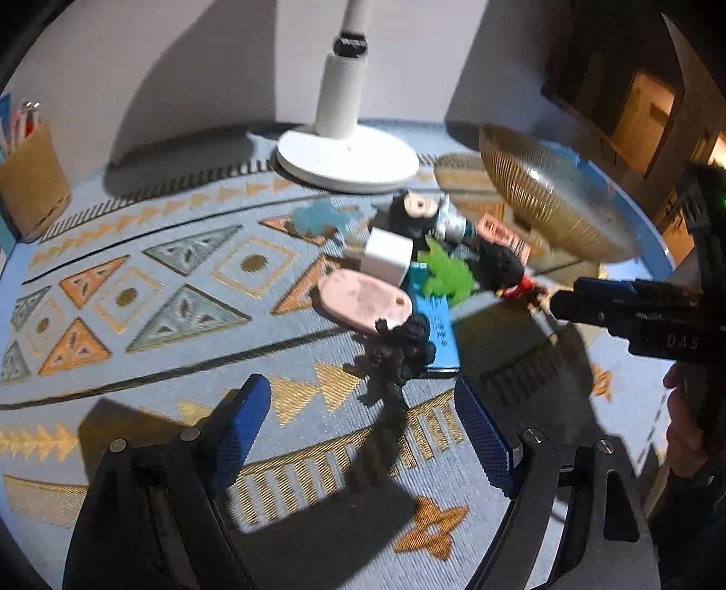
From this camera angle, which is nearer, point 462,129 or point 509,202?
point 509,202

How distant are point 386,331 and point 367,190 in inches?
5.99

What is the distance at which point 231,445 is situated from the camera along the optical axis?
72 mm

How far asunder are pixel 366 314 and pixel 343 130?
23.2 cm

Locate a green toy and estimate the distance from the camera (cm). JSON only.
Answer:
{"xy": [447, 272], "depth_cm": 17.0}

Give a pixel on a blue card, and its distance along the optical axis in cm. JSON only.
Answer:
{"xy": [436, 327], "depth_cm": 16.0}

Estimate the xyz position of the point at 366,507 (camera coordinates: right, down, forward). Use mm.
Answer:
(3, 98, 108)

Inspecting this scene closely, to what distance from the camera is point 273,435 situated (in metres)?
0.121

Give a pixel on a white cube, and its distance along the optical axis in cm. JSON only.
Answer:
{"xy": [386, 257], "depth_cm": 16.8}

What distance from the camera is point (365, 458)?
0.123m

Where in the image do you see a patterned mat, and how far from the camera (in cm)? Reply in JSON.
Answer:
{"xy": [182, 318], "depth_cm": 14.6}

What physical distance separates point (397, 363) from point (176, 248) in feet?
0.580

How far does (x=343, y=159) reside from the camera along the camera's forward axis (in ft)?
0.818

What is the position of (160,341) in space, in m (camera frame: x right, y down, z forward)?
(-0.118, 0.023, 0.135)

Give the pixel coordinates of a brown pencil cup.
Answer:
[32, 182]

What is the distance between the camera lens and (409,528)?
0.338ft

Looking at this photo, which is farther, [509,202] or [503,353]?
[509,202]

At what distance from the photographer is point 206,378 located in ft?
0.427

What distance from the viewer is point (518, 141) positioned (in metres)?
0.332

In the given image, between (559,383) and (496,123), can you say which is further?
(496,123)

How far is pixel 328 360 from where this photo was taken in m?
0.151

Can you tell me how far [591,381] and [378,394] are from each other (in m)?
0.192
